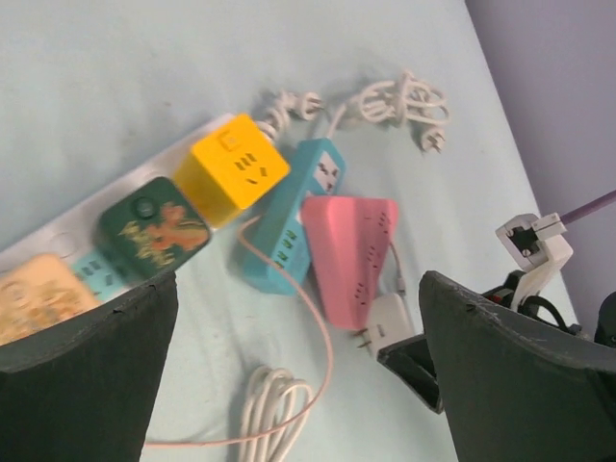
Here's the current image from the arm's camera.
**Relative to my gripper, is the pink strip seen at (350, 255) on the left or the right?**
Right.

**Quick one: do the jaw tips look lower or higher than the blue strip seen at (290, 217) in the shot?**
Lower.

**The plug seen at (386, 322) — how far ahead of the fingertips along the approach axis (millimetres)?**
128mm.

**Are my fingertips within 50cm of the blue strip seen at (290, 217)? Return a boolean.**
True

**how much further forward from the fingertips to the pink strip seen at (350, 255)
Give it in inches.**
6.1in.

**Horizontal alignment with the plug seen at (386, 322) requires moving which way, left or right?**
Right.

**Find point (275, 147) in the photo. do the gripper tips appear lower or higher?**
Lower.

